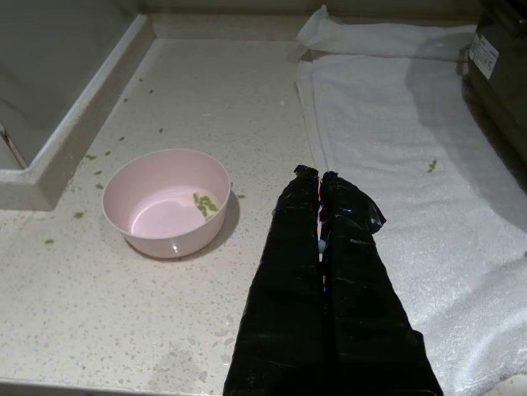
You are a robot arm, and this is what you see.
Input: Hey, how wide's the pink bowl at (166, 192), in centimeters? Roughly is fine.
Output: 11 centimeters
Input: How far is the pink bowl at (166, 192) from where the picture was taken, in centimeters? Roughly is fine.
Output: 42 centimeters
